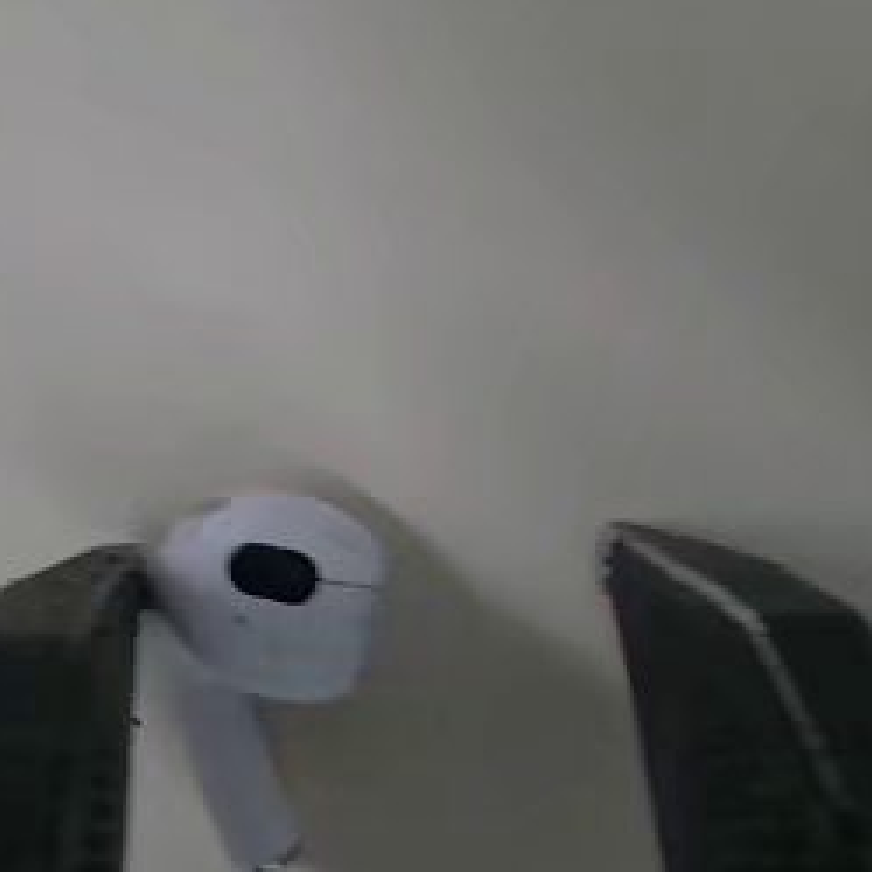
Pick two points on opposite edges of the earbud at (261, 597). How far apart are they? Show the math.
Physical size: about 2.6 cm
Edge pixels: (196, 783), (297, 495)
Size in the image = sqrt((297 - 196)^2 + (783 - 495)^2) = 305 px
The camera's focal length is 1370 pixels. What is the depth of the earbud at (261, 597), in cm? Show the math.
Depth = focal length * physical size / size in the image = 1370 * 2.6 / 305 = 11.7 cm
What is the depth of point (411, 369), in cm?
10.7
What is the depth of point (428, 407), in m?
0.11
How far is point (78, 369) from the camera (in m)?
0.11
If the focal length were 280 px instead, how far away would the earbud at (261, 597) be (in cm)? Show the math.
Depth = focal length * physical size / size in the image = 280 * 2.6 / 305 = 2.4 cm
